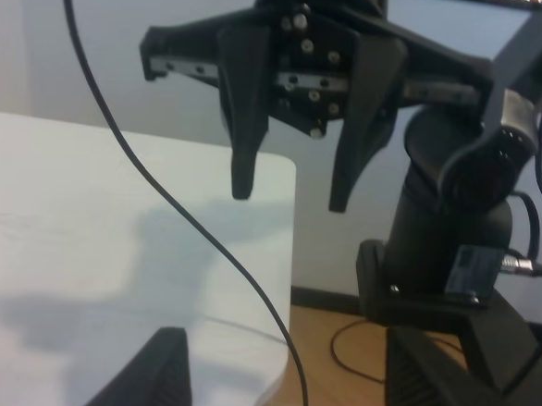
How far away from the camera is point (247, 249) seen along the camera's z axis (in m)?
0.586

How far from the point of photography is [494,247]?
22.76 inches

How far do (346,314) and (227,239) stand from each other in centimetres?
123.5

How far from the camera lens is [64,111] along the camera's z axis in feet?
4.706

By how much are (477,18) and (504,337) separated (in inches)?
38.12

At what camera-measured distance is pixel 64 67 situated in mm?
1365

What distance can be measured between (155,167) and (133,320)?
267mm

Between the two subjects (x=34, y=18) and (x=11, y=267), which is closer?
(x=11, y=267)

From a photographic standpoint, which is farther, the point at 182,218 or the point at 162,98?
the point at 162,98

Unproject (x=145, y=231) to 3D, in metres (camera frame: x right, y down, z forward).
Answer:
(-0.128, 0.029, 0.573)

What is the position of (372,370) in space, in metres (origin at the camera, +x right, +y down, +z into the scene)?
(0.283, 0.468, 1.596)

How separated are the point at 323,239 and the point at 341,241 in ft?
0.175

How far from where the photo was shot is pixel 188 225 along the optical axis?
0.594 metres

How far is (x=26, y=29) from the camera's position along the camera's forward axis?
1.315 m

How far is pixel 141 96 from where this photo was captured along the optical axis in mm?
1372

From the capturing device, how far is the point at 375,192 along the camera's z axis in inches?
59.36

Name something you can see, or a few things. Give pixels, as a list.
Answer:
- dangling cable (203, 231)
